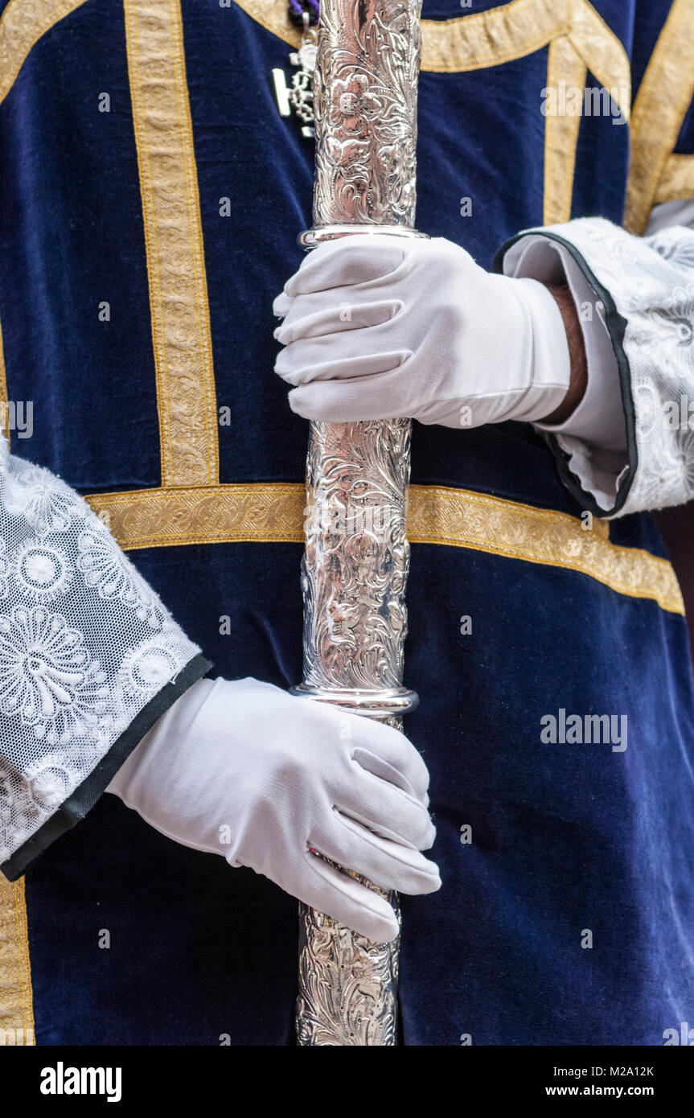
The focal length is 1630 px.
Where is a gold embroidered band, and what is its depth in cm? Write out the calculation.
Pixel: (422, 528)
Edge pixels: (92, 501), (668, 564)
Size in the image = √((668 − 92)² + (564 − 501)²) = 579 px
Actual size ≈ 31.4 cm
Depth = focal length × actual size / size in the image = 1630 × 31.4 / 579 = 88.4 cm
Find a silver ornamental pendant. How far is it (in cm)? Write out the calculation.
Pixel: (300, 82)
Edge pixels: (301, 134), (306, 11)
Size in the image = √((306 − 301)² + (134 − 11)²) = 123 px
Actual size ≈ 6.6 cm
Depth = focal length × actual size / size in the image = 1630 × 6.6 / 123 = 87.5 cm
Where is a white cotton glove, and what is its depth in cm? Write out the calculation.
Pixel: (289, 795)
Edge pixels: (146, 734), (437, 869)
Size in the image = √((437 − 146)² + (869 − 734)²) = 321 px
Actual size ≈ 15.6 cm
Depth = focal length × actual size / size in the image = 1630 × 15.6 / 321 = 79.2 cm
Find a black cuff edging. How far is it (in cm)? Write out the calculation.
Pixel: (624, 380)
Edge pixels: (561, 237), (615, 515)
Size in the image = √((615 − 561)² + (515 − 237)²) = 283 px
Actual size ≈ 14.8 cm
Depth = focal length × actual size / size in the image = 1630 × 14.8 / 283 = 85.2 cm
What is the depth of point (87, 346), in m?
0.86
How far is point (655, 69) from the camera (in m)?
1.00
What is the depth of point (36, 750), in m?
0.77
